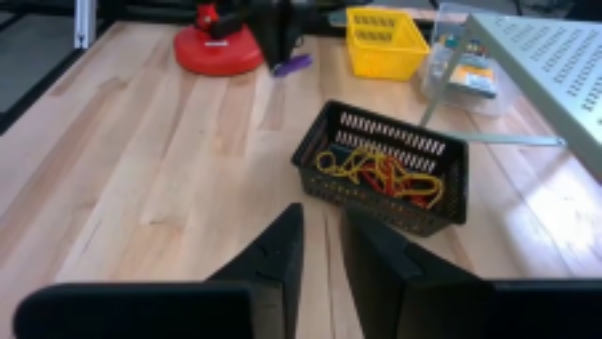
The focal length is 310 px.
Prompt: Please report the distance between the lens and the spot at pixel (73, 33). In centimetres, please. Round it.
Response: 51

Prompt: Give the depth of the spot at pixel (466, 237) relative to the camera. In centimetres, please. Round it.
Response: 30

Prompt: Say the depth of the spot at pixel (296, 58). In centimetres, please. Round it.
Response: 35

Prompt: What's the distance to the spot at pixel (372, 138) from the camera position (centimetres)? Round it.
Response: 35

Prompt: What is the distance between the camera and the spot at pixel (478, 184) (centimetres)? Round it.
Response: 35

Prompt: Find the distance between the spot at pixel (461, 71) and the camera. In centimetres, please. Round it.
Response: 45

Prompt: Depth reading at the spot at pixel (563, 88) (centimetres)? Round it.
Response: 21

